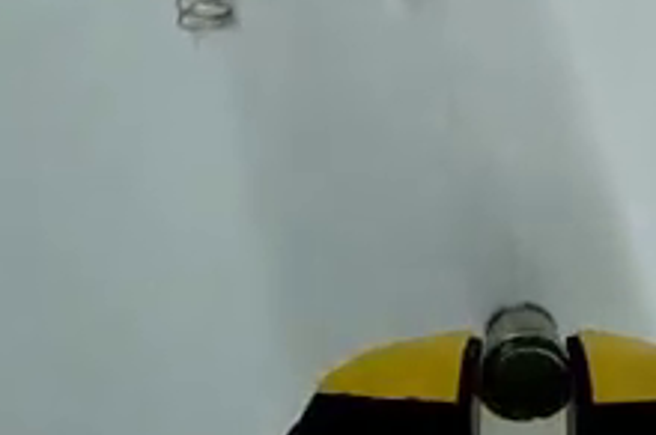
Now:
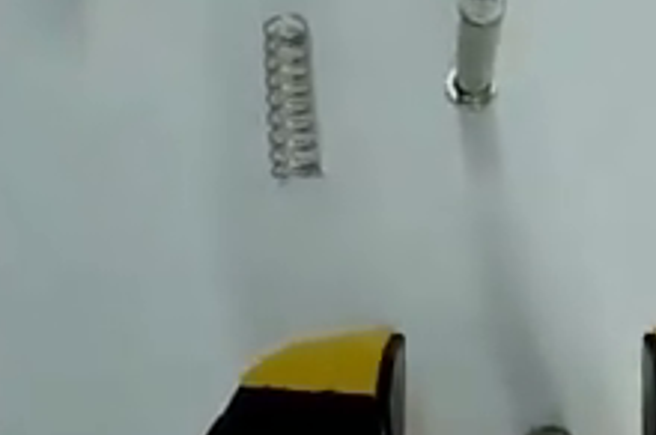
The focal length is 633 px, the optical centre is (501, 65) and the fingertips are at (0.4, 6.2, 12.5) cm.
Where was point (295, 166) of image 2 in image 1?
[207, 16]
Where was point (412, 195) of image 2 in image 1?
[338, 30]
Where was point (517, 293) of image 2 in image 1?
[465, 137]
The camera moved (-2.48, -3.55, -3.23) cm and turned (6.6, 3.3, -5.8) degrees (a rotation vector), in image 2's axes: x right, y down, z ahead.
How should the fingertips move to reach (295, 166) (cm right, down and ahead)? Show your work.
Match in image 1: (207, 16)
Lens distortion: too large to triangulate
Estimated depth: about 19.3 cm
Right of the camera: about -6.6 cm
Down from the camera: about 3.2 cm
Offset = (right, down, depth) - fingertips = (-6.6, 3.2, 19.3) - (0.4, 6.2, 12.5) = (-7.0, -3.0, 6.8) cm
Between the fingers? no
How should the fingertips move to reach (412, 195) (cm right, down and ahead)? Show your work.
Match in image 1: (338, 30)
Lens distortion: small
With the camera's turn undone = (338, 30) rotated by (-6.6, -3.3, 5.8) degrees = (300, 84)
Disparity in x = 300 - 412 = -112 px
Pixels from centre = 300 - 501 = -201 px
Depth = (focal length * move right - pixels from centre * move ahead) / disparity = (633 * (-2.48) - (-201) * (-3.23)) / (-112) = (-1569.84 - 649.23) / (-112) = -2219.07 / (-112) = 19.8 cm
Right of the camera = (x - centre x) * depth / focal length = (412 - 501) * 19.8 / 633 = -2.8 cm
Down from the camera = (y - centre y) * depth / focal length = (195 - 65) * 19.8 / 633 = 4.1 cm
Offset = (right, down, depth) - fingertips = (-2.8, 4.1, 19.8) - (0.4, 6.2, 12.5) = (-3.2, -2.1, 7.3) cm
Between the fingers? no
